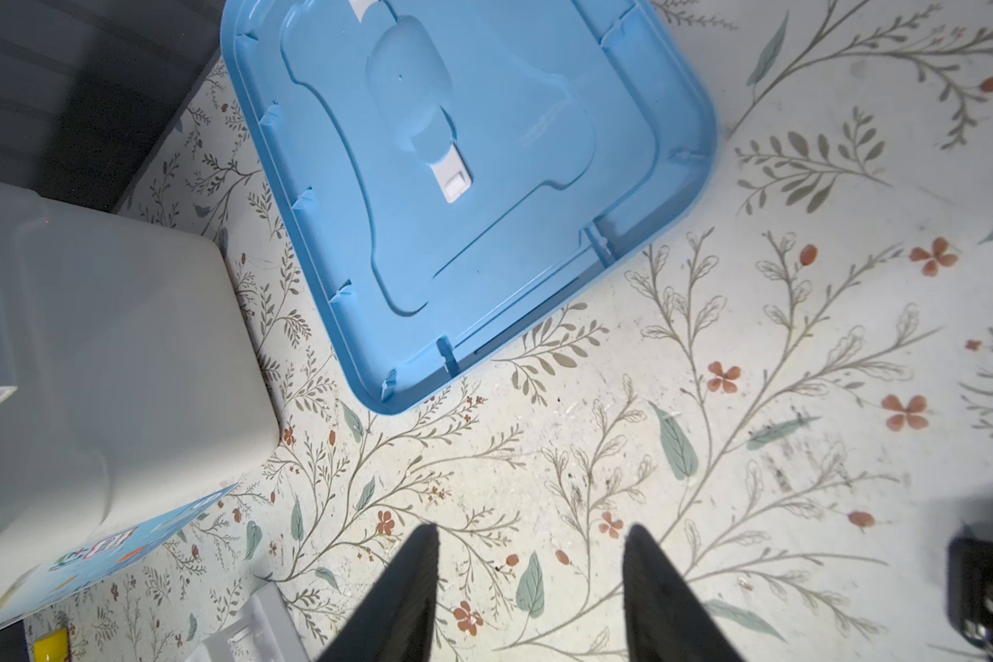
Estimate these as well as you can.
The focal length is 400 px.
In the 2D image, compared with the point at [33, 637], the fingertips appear higher.
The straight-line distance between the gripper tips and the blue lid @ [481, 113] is 0.206m.
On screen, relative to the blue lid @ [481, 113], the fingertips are lower.
